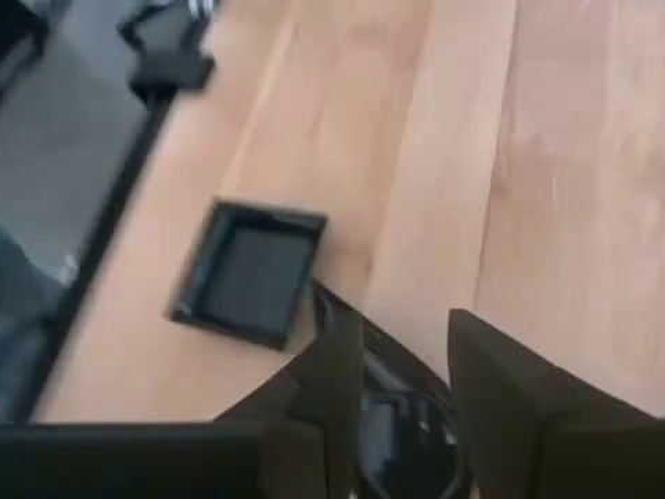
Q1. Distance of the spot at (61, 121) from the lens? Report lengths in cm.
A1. Around 164.1 centimeters.

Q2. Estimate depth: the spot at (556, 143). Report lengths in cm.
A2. The spot at (556, 143) sits about 19.5 centimeters away.

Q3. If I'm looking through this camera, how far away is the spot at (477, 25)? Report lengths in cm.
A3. Approximately 23.6 centimeters.

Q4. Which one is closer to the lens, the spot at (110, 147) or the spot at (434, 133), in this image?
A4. That would be the spot at (434, 133).

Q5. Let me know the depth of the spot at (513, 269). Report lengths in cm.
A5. 17.9 centimeters, roughly.

